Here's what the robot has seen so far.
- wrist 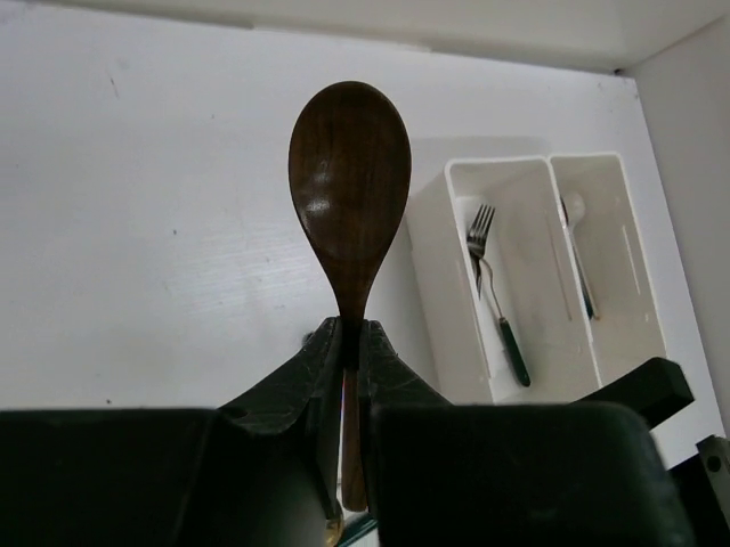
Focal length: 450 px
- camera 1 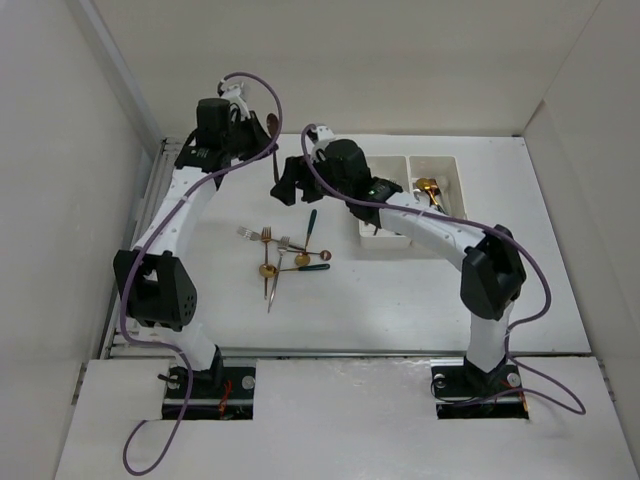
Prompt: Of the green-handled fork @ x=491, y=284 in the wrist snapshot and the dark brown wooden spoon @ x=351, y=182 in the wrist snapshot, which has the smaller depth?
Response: the dark brown wooden spoon

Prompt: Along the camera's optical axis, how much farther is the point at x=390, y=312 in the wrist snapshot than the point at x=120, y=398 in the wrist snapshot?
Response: 4.9 inches

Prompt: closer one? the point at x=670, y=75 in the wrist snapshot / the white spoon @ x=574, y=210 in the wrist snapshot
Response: the white spoon @ x=574, y=210 in the wrist snapshot

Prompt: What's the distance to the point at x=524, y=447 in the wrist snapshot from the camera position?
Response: 1.3 inches

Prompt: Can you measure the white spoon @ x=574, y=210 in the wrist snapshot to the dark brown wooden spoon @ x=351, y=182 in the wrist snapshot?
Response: 20.4 inches

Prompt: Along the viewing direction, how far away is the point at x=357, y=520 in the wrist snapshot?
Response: 15.9 inches

